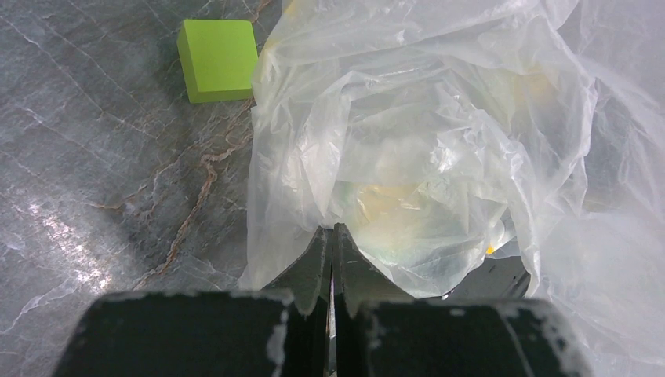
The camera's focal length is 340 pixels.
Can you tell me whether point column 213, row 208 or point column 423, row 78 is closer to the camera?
point column 213, row 208
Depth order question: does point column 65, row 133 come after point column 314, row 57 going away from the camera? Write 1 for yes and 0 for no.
0
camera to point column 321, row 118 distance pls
14.9 centimeters
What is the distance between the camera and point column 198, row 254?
14.4 centimeters
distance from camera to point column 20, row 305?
11.5 centimeters
